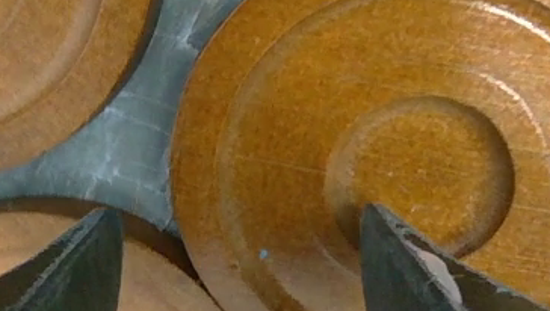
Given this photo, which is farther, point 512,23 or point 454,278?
point 512,23

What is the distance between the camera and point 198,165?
0.483 feet

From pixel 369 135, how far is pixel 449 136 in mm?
17

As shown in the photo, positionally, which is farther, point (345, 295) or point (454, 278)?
point (345, 295)

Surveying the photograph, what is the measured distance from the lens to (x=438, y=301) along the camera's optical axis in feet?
0.302

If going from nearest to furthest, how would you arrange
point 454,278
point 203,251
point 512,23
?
point 454,278
point 512,23
point 203,251

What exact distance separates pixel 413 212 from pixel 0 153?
95mm

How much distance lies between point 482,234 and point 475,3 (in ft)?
0.170

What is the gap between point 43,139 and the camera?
145mm

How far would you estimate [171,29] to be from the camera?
147 millimetres

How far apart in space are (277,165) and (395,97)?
0.030 metres

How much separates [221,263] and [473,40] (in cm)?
7.5

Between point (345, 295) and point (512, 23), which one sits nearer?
point (512, 23)

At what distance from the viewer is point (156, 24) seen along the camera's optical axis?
147 mm

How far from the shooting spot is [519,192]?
0.470ft

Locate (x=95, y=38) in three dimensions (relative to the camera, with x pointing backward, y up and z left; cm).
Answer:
(-13.6, 2.5, 3.8)

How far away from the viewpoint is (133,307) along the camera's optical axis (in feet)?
0.528

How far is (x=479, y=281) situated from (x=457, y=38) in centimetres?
5.5

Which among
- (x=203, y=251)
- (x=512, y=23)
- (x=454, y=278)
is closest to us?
(x=454, y=278)

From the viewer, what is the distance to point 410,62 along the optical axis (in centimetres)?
13.7

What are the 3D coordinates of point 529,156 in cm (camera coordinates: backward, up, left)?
(-14.1, 0.0, -5.4)

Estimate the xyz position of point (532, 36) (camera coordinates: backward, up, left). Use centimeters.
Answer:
(-13.2, 2.4, -5.1)

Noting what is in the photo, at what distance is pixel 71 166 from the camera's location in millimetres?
160
